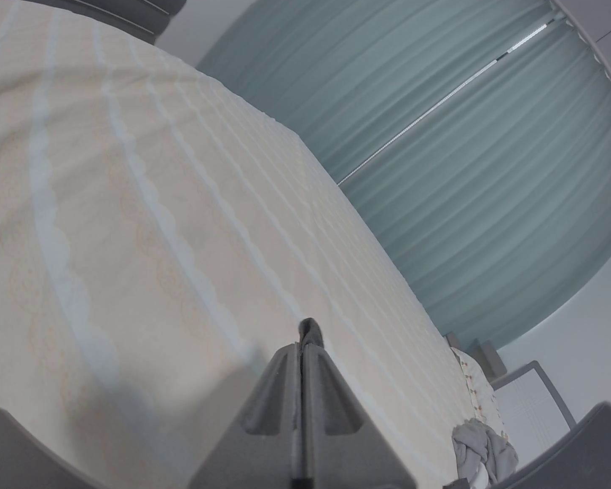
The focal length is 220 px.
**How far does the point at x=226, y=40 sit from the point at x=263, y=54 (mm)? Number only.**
454

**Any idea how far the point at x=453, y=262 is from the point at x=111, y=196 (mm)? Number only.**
1549

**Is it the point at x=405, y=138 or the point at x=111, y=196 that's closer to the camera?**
point at x=111, y=196

